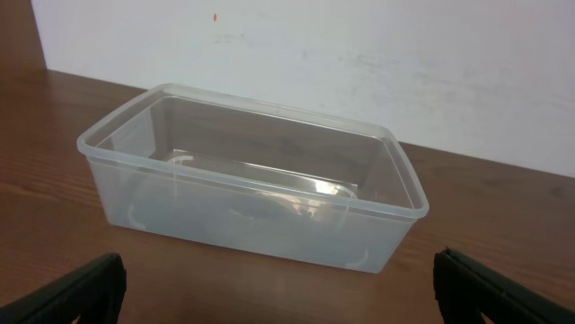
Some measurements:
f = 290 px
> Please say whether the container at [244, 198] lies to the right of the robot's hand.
No.
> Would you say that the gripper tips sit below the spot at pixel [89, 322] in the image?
No.
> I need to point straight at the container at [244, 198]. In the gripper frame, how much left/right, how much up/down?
Left by 3.9 centimeters, then down by 6.9 centimeters.
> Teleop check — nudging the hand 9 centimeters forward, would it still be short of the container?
Yes.
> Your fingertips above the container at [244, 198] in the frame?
No.
